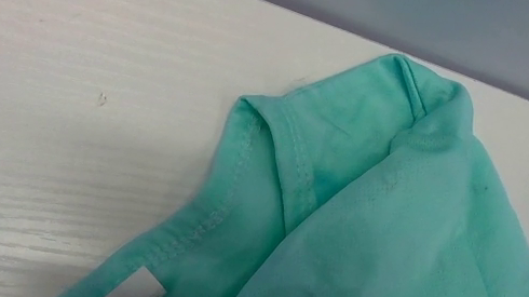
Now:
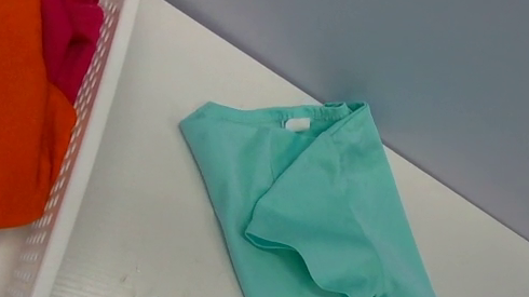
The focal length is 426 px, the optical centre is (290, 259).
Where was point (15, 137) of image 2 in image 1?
out of view
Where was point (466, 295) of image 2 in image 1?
out of view
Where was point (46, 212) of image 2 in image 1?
out of view
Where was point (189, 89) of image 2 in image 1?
out of view
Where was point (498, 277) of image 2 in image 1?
out of view
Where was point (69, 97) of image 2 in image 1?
out of view
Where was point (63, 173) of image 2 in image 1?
out of view
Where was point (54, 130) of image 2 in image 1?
out of view
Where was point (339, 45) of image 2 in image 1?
out of view
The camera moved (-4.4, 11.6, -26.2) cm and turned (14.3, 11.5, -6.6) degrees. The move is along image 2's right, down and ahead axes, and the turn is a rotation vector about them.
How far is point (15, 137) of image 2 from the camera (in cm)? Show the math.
Same point in image 1: out of view, so can't triangulate
Depth ≈ 24.6 cm
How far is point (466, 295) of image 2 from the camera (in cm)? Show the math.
Same point in image 1: out of view, so can't triangulate
Depth ≈ 55.2 cm
